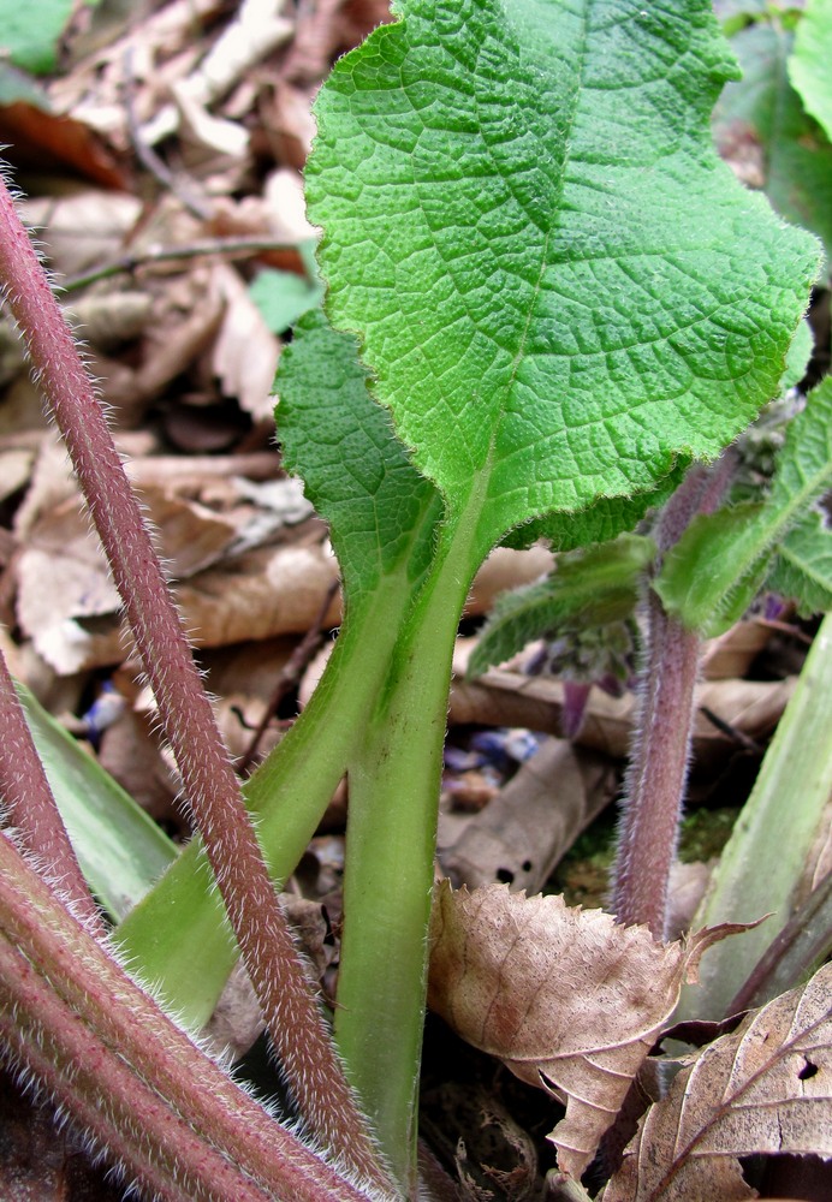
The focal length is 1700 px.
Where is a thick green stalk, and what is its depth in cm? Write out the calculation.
Location: (398, 860)
Endpoints: (403, 1186), (446, 533)
Apparent span = √((446 - 403)² + (1186 - 533)²) = 654 px
Physical span ≈ 10.0 cm
Distance = focal length · physical span / apparent span = 1700 · 10.0 / 654 = 26.0 cm
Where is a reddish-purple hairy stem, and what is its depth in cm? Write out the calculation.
Location: (663, 730)
Endpoints: (637, 921), (695, 470)
Apparent span = √((695 - 637)² + (921 - 470)²) = 455 px
Physical span ≈ 7.7 cm
Distance = focal length · physical span / apparent span = 1700 · 7.7 / 455 = 28.8 cm
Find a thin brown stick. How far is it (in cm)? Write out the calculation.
Location: (173, 255)
Endpoints: (63, 281), (291, 243)
Apparent span = √((291 - 63)² + (281 - 243)²) = 231 px
Physical span ≈ 6.9 cm
Distance = focal length · physical span / apparent span = 1700 · 6.9 / 231 = 50.8 cm
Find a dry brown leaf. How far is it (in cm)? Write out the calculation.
Location: (618, 712)
Endpoints: (452, 704), (779, 716)
Apparent span = √((779 - 452)² + (716 - 704)²) = 327 px
Physical span ≈ 6.9 cm
Distance = focal length · physical span / apparent span = 1700 · 6.9 / 327 = 35.9 cm
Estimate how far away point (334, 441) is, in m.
0.288
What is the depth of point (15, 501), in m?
0.458
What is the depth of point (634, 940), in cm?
25.0
